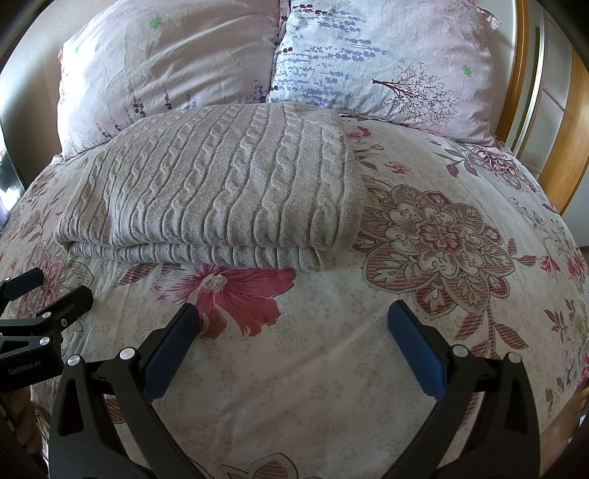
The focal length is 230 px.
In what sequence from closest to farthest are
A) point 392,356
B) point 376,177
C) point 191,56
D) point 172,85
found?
1. point 392,356
2. point 376,177
3. point 191,56
4. point 172,85

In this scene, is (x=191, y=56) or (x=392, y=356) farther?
(x=191, y=56)

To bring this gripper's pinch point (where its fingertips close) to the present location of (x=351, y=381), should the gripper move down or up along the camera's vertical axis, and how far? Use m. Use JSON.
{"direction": "down", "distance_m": 0.028}

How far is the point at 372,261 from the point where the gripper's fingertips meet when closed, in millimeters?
53

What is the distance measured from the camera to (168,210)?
113 millimetres

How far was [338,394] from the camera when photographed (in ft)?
0.27

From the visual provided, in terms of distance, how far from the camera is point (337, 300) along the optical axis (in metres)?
0.12

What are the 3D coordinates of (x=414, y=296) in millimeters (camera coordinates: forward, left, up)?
(117, -71, -34)

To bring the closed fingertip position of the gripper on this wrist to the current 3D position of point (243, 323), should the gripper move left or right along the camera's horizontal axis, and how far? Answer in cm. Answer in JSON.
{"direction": "left", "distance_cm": 2.7}

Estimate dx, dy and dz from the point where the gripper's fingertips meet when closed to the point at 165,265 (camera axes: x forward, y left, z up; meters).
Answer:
(0.006, 0.088, 0.019)

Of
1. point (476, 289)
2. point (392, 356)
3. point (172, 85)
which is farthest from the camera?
point (172, 85)

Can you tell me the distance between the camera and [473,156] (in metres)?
0.26

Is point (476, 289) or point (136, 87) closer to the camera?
point (476, 289)

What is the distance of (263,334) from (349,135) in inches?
9.99

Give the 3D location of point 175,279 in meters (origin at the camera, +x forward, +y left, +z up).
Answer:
(0.128, 0.075, -0.025)

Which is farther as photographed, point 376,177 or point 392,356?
point 376,177

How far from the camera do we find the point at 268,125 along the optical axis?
16.6 cm

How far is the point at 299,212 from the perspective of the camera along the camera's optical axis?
107 millimetres

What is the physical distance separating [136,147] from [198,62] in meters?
0.22

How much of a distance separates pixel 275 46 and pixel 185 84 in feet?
0.52

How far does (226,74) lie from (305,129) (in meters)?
0.24

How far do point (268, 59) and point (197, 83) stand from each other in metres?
0.12

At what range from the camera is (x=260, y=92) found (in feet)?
1.02

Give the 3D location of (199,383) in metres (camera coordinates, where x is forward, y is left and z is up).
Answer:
(0.086, 0.046, -0.070)

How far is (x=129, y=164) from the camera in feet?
0.46

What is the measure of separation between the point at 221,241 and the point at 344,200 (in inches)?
2.59

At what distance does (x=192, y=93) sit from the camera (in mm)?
283
